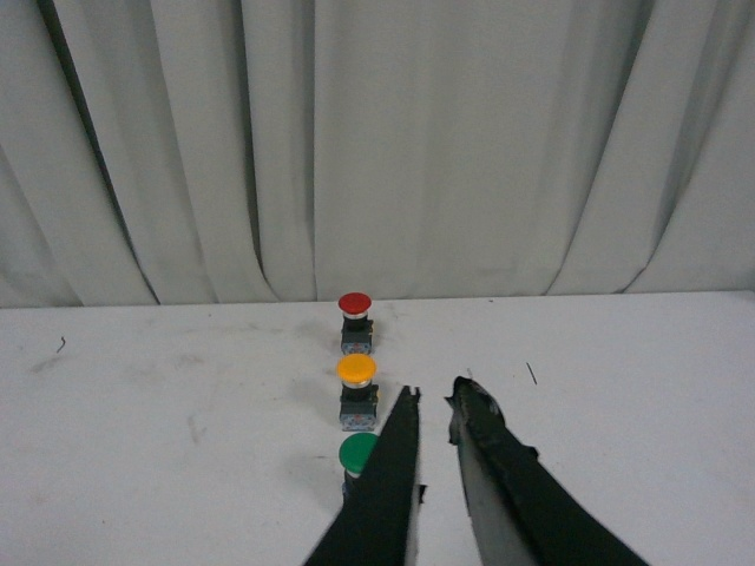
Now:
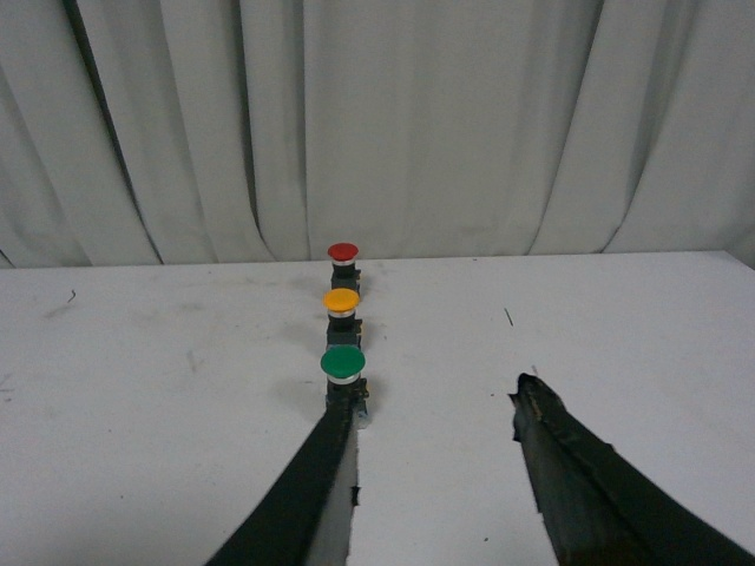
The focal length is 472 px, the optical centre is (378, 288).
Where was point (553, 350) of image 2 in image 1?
[583, 416]
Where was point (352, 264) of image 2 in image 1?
[364, 317]
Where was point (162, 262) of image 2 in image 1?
[158, 302]
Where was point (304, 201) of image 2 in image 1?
[312, 242]
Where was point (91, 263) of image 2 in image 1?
[82, 303]
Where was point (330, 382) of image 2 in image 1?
[348, 474]
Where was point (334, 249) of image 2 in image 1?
[345, 300]
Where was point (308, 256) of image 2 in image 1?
[314, 296]
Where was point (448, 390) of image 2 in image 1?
hidden
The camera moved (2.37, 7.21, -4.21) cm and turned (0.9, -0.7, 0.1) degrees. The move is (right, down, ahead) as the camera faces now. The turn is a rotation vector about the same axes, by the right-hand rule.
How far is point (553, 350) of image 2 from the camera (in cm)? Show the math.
Match in image 1: (583, 416)
Lens distortion: small
With the camera's turn undone = (583, 416) rotated by (-0.9, 0.7, -0.1) degrees = (591, 424)
Parallax in y = 424 - 350 = 74 px
Pixels from centre = 424 - 288 = 136 px
Depth = (focal length * move down - pixels from centre * move ahead) / parallax = (472 * 7.21 - 136 * (-4.21)) / 74 = (3403.12 - (-572.56)) / 74 = 3975.68 / 74 = 53.7 cm
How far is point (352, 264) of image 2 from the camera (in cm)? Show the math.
Match in image 1: (364, 317)
Lens distortion: small
With the camera's turn undone = (364, 317) rotated by (-0.9, 0.7, -0.1) degrees = (370, 324)
Parallax in y = 324 - 264 = 60 px
Pixels from centre = 324 - 288 = 36 px
Depth = (focal length * move down - pixels from centre * move ahead) / parallax = (472 * 7.21 - 36 * (-4.21)) / 60 = (3403.12 - (-151.56)) / 60 = 3554.68 / 60 = 59.2 cm
